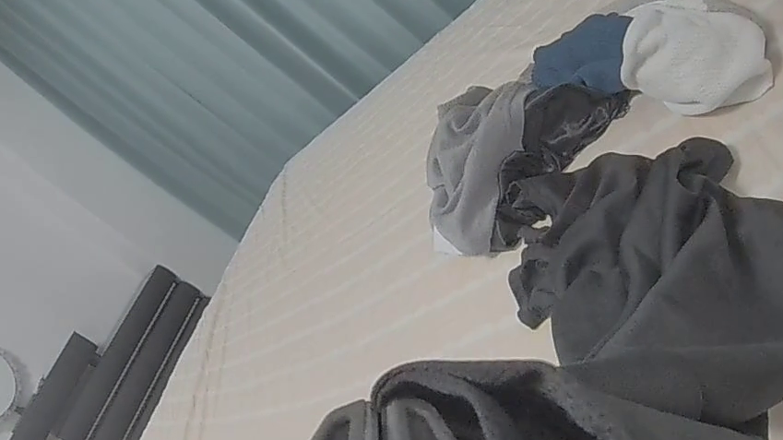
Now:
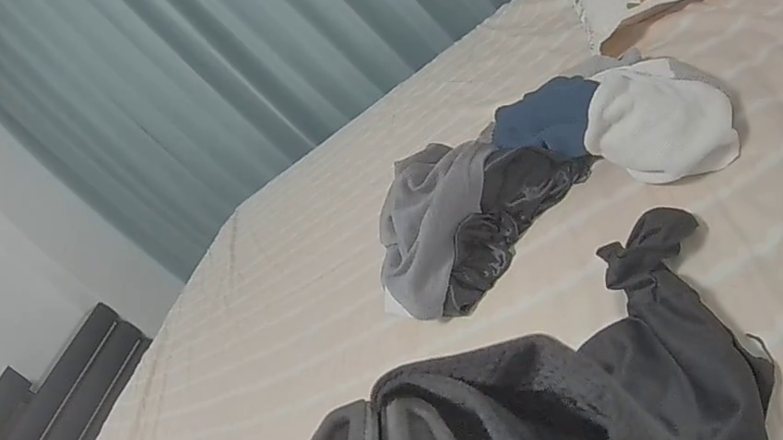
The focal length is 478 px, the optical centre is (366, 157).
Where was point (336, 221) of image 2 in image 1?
[383, 170]
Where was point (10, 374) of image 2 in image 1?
[77, 339]
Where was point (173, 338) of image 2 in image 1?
[232, 292]
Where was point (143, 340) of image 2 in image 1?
[202, 298]
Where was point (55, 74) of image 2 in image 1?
[99, 48]
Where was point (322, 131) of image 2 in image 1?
[364, 84]
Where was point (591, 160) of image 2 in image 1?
[629, 95]
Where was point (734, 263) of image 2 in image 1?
[768, 189]
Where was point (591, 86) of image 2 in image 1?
[625, 21]
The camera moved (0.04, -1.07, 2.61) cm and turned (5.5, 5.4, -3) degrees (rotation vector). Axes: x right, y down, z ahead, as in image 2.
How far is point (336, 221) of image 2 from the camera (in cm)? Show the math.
Same point in image 1: (383, 170)
Lens distortion: small
Corrected for the turn = (383, 170) rotated by (-5.5, -5.4, 3) degrees = (336, 216)
Disparity in y = 216 − 221 = -5 px, too small to triangulate
Depth ≈ 108.0 cm
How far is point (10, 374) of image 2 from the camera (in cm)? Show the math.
Same point in image 1: (77, 339)
Lens distortion: too large to triangulate
Depth ≈ 205.5 cm
